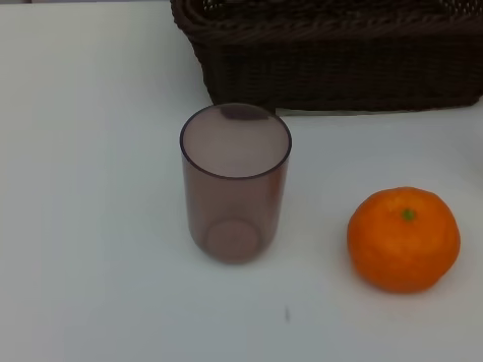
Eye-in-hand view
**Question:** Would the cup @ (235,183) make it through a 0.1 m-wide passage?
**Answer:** Yes

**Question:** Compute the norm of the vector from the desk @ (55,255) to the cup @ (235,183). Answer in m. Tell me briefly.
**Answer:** That's roughly 0.155 m.

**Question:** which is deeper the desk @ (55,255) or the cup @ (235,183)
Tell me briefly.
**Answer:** The desk, I'd say.

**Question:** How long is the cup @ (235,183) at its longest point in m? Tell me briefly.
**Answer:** Best guess, 0.111 m.

